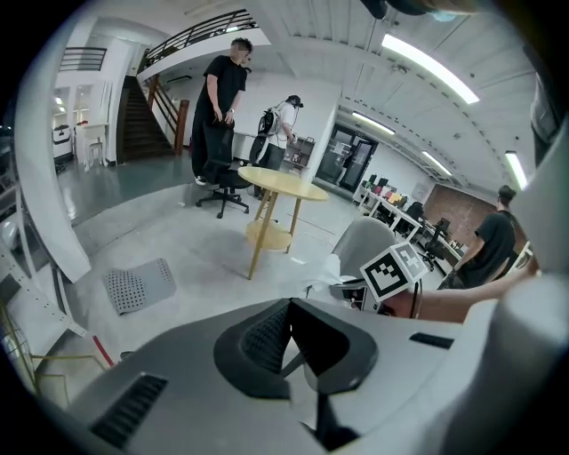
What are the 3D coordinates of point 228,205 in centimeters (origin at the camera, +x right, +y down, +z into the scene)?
(-82.9, -37.4, 176.5)

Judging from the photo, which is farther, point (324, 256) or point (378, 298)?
point (324, 256)

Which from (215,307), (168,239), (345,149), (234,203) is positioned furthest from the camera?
(345,149)

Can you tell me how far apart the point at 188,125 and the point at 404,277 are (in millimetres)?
5602

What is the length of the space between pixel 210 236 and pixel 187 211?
0.566 m

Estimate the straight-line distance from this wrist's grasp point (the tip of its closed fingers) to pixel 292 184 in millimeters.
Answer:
774

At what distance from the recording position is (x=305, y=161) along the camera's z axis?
2917mm

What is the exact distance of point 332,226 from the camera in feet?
7.755

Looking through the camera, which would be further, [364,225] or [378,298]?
[364,225]

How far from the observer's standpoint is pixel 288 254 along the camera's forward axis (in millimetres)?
1360

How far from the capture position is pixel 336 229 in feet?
7.498

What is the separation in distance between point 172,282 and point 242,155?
3083mm

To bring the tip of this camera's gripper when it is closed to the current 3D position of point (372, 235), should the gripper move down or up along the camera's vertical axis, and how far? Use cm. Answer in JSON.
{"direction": "up", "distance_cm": 3.9}

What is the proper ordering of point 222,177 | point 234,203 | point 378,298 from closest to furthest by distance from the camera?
point 378,298
point 222,177
point 234,203

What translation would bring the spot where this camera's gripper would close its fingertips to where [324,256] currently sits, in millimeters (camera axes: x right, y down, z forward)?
(421, 228, 1419)

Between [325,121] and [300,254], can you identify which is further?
[325,121]

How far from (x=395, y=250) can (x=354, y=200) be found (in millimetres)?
5467

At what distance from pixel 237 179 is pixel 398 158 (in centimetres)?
542.5

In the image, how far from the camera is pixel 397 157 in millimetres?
3608

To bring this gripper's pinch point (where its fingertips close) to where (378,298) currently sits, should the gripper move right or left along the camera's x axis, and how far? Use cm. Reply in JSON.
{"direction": "right", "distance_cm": 13.1}

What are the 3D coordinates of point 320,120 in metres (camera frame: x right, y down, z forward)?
(0.741, -2.519, 2.449)

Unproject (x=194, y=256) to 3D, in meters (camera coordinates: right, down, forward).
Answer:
(-0.754, 0.194, 0.953)

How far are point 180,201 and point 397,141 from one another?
18.726 ft

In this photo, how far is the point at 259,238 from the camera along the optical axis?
0.868m

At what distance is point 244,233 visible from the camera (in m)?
1.405

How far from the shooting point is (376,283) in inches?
7.04

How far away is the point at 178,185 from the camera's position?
48.90 inches
